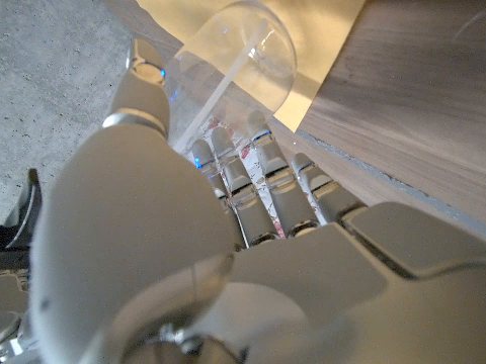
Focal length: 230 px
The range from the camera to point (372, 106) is 0.163 metres.
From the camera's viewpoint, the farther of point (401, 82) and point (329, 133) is point (329, 133).
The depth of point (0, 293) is 0.157 metres.
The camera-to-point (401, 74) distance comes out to 0.127 metres.
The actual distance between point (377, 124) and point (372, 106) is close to 0.018 metres.
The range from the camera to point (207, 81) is 0.121 metres.
